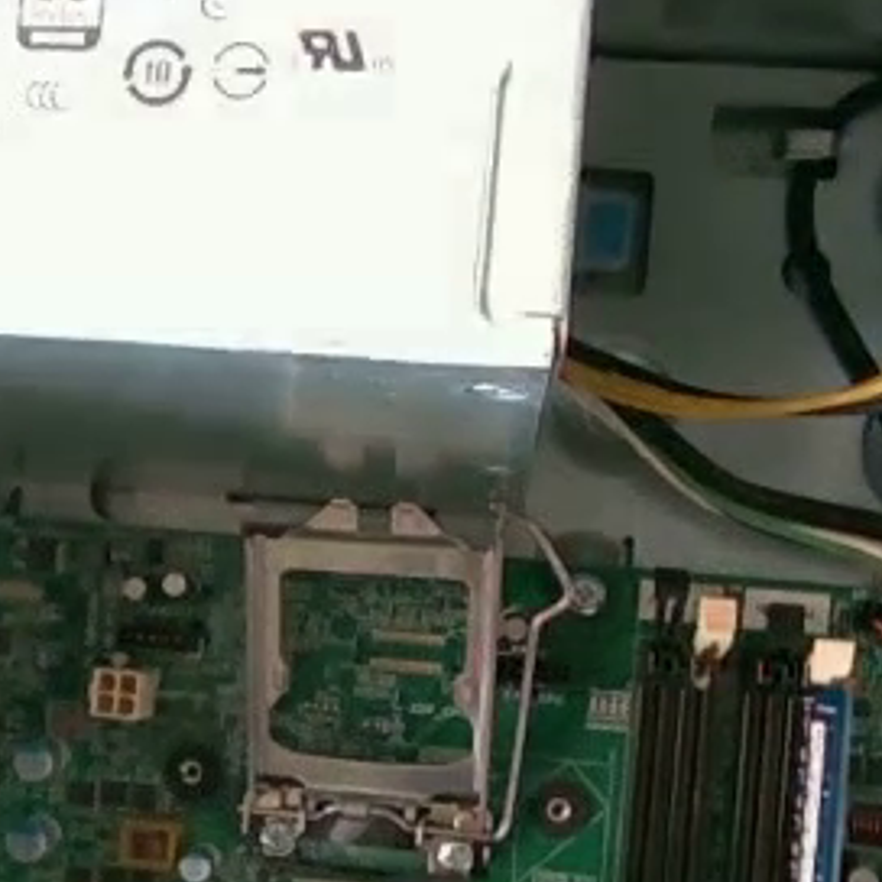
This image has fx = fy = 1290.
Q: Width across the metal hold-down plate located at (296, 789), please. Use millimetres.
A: 46 mm
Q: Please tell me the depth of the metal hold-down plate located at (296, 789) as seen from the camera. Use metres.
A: 0.260 m
